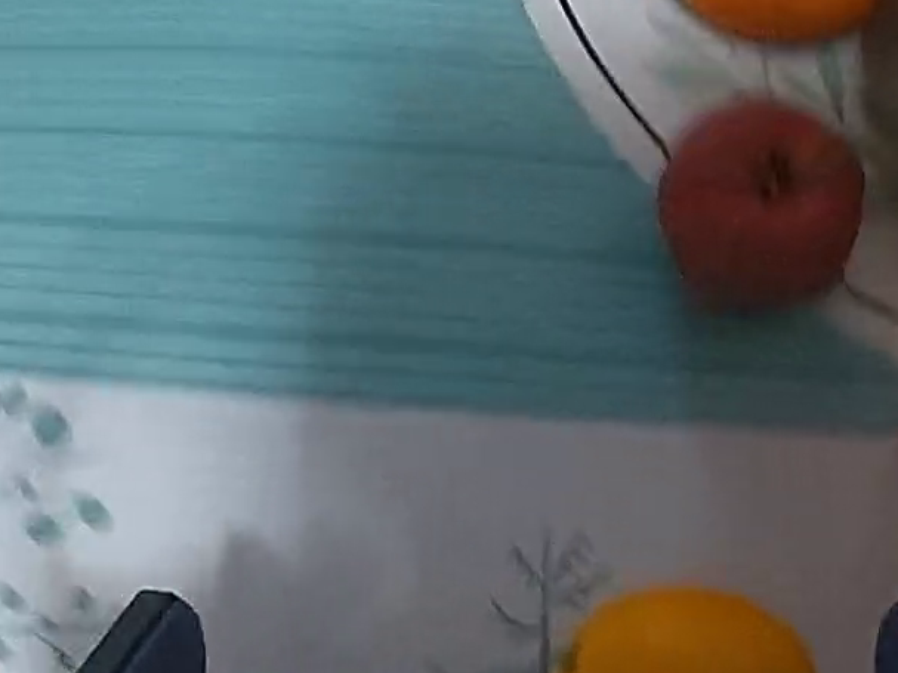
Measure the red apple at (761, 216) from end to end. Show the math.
Physical size ≈ 3.2 cm
Edges: (761, 99), (761, 312)
Size in pixels = 312 − 99 = 213 px
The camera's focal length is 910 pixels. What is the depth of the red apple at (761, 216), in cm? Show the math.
Depth = focal length × physical size ÷ size in pixels = 910 × 3.2 ÷ 213 = 13.7 cm
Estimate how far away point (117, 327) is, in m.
0.135
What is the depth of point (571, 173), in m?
0.151
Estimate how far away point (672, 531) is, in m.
0.141
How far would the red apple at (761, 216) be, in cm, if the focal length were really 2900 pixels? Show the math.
Depth = focal length × physical size ÷ size in pixels = 2900 × 3.2 ÷ 213 = 43.6 cm
